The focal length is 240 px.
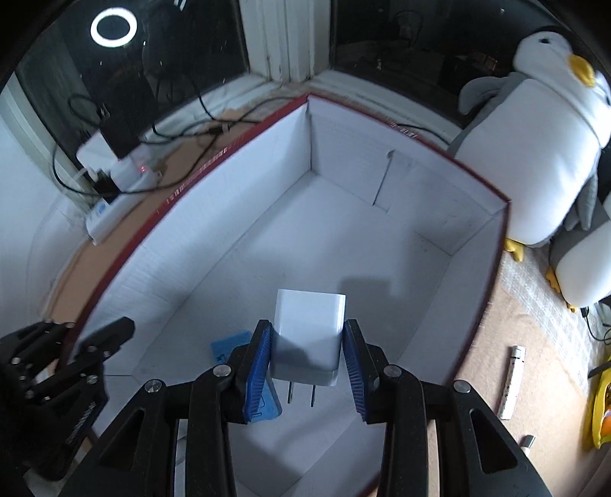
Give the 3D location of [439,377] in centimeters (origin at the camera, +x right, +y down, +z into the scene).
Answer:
(6.8, 5.7, 9.6)

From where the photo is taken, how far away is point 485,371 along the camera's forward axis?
168mm

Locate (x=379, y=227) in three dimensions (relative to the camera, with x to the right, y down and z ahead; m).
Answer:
(0.074, -0.038, 0.227)

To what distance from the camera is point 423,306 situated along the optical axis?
196 millimetres

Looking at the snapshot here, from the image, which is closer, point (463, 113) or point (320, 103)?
point (320, 103)

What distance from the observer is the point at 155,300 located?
15.6 centimetres

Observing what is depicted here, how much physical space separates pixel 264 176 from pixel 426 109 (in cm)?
31.3

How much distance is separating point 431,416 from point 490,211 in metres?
0.158

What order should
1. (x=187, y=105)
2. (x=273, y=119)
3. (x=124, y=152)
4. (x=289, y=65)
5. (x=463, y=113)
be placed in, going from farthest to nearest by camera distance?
1. (x=289, y=65)
2. (x=187, y=105)
3. (x=124, y=152)
4. (x=463, y=113)
5. (x=273, y=119)

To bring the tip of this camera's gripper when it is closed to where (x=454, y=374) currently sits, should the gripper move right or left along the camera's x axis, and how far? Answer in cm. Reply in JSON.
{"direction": "right", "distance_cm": 6.8}

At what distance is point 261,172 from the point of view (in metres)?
0.188

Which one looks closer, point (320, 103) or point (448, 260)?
point (320, 103)

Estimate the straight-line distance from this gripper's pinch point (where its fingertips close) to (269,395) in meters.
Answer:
0.081

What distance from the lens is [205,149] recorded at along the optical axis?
0.937 feet

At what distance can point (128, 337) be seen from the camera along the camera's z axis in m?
0.136

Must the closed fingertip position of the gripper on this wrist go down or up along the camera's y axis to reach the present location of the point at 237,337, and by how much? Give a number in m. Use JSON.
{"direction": "down", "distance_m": 0.023}

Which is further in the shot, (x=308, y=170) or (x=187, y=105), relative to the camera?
(x=187, y=105)

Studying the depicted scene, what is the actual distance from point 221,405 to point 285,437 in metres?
0.136

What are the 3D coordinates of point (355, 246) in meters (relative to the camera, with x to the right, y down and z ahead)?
(0.046, -0.018, 0.220)

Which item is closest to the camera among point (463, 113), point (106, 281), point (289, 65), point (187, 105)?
point (106, 281)

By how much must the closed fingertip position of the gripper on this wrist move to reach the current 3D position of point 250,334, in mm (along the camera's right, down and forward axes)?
(-47, 21, 58)

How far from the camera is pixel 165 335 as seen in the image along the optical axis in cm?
18.8

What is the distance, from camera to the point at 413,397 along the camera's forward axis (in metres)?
0.061

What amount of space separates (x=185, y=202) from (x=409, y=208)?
18.9 cm

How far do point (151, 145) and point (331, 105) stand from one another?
268 mm

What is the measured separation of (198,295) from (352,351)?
16.3cm

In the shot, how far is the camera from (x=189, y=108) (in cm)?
30.1
